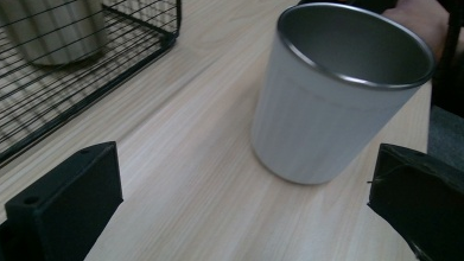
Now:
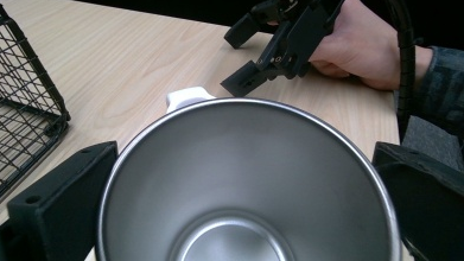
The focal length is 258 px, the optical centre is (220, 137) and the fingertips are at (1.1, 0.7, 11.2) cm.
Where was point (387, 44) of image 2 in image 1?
[439, 22]
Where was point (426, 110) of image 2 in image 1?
[458, 83]
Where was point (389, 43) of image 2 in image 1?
[441, 21]
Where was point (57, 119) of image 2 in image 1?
[169, 34]
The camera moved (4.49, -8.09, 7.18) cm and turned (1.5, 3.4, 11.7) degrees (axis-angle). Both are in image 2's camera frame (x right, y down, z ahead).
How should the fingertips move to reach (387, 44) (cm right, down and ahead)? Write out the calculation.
In image 1: (439, 22)
Lens distortion: small
Corrected for the turn = (439, 22) rotated by (-1.5, -3.4, -11.7) degrees = (386, -3)
Shift in y = -3 - 44 = -47 px
Pixels from centre = -3 - 137 = -140 px
Depth = (focal length × move down - pixels from centre × move ahead) / shift = (258 × (-8.09) - (-140) × 7.18) / (-47) = (-2087.22 - (-1005.2)) / (-47) = -1082.02 / (-47) = 23.0 cm
Right of the camera ≈ 15.1 cm
Down from the camera ≈ -8.4 cm
From the fingertips = (right, down, depth) - fingertips = (15.1, -8.4, 23.0) - (1.1, 0.7, 11.2) = (14.0, -9.1, 11.8) cm
Between the fingers? no
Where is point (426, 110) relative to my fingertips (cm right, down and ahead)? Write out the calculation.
In image 1: (458, 83)
Lens distortion: small
Corrected for the turn = (458, 83) rotated by (-1.5, -3.4, -11.7) degrees = (416, 50)
Shift in y = 50 - 110 = -60 px
Pixels from centre = 50 - 137 = -87 px
Depth = (focal length × move down - pixels from centre × move ahead) / shift = (258 × (-8.09) - (-87) × 7.18) / (-60) = (-2087.22 - (-624.66)) / (-60) = -1462.56 / (-60) = 24.4 cm
Right of the camera ≈ 19.8 cm
Down from the camera ≈ -2.5 cm
From the fingertips = (right, down, depth) - fingertips = (19.8, -2.5, 24.4) - (1.1, 0.7, 11.2) = (18.7, -3.2, 13.2) cm
Between the fingers? no
